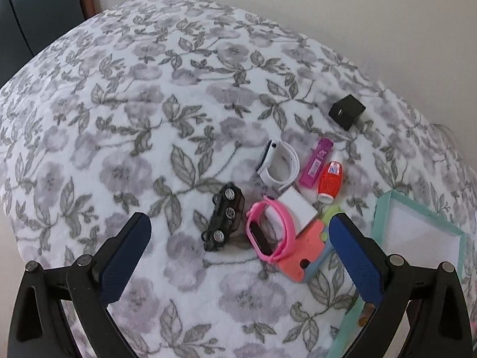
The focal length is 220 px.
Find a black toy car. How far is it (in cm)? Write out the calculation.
Location: (228, 201)
Edges: (212, 214), (240, 223)
Span in the image = √((240 - 212)² + (223 - 214)²) = 29 px
Real span ≈ 3.1 cm
Distance = focal length · real span / span in the image = 220 · 3.1 / 29 = 23.5 cm
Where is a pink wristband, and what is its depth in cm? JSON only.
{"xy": [254, 213], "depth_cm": 22.4}
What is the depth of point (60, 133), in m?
0.265
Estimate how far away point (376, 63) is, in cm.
39.9
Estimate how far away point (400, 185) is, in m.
0.277
